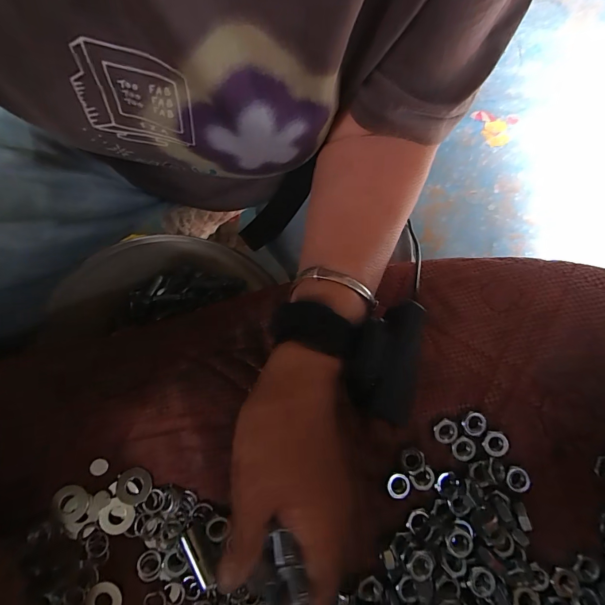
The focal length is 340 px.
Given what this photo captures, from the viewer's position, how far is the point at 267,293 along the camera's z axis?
32.7cm

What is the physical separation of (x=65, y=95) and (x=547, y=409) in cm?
36.1

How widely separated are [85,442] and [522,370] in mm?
298

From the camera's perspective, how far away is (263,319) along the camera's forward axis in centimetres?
28.2

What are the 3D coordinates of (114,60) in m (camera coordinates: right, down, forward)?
(-0.097, -0.125, 0.178)

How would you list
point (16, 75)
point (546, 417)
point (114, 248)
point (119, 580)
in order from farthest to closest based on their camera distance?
point (114, 248) → point (546, 417) → point (119, 580) → point (16, 75)

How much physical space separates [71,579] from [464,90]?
1.260ft

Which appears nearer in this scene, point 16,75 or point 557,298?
point 16,75

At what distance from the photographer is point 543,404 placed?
0.236 metres

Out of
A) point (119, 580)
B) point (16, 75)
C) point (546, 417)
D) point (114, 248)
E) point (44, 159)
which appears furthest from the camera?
point (114, 248)

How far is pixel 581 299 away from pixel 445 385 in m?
0.125

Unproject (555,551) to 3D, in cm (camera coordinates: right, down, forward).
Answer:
(16.6, 16.3, 22.5)

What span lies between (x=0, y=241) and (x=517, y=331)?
1.378 ft

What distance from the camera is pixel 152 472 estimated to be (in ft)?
0.730

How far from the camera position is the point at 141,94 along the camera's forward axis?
195mm

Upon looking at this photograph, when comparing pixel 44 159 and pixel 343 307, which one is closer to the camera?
pixel 343 307

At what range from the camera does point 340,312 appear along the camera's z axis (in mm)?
199

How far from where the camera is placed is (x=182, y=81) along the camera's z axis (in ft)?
0.629

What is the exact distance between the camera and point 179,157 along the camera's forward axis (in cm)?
24.6

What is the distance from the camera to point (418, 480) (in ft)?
0.751

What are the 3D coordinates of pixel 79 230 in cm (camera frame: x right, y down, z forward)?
(-21.8, -7.1, 33.7)

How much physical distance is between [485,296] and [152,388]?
25.1 cm

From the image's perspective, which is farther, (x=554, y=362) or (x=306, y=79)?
(x=554, y=362)
